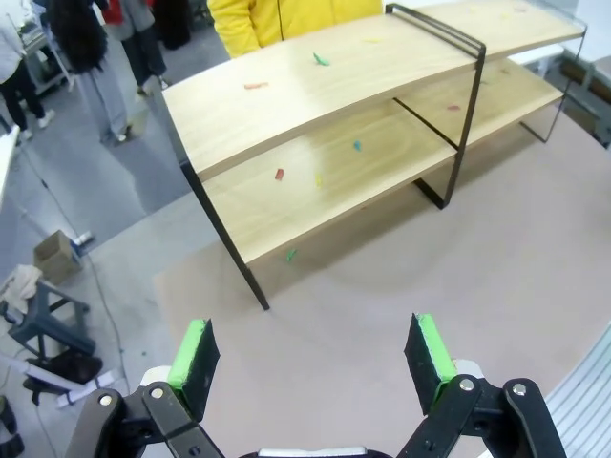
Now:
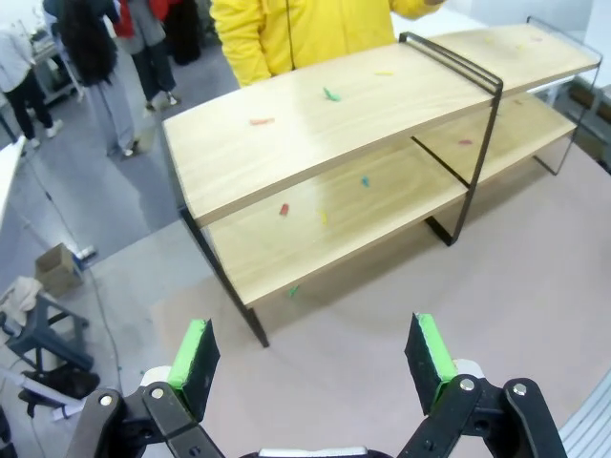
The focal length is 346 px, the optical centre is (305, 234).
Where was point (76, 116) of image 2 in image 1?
[68, 106]
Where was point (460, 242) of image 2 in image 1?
[451, 206]
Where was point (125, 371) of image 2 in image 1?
[127, 353]
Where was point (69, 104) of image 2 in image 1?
[60, 94]
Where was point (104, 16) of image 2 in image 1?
[93, 4]
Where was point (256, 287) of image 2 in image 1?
[255, 247]
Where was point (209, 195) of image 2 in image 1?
[208, 152]
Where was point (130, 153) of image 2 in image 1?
[123, 138]
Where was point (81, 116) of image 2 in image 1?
[73, 105]
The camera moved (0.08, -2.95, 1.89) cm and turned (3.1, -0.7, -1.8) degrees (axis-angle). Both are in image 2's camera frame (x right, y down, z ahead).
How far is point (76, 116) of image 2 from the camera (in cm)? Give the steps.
In image 1: (68, 106)
Lens distortion: too large to triangulate
Estimated depth ≈ 328.0 cm
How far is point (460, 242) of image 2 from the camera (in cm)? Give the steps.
In image 1: (451, 206)
Lens distortion: too large to triangulate
Estimated depth ≈ 65.0 cm
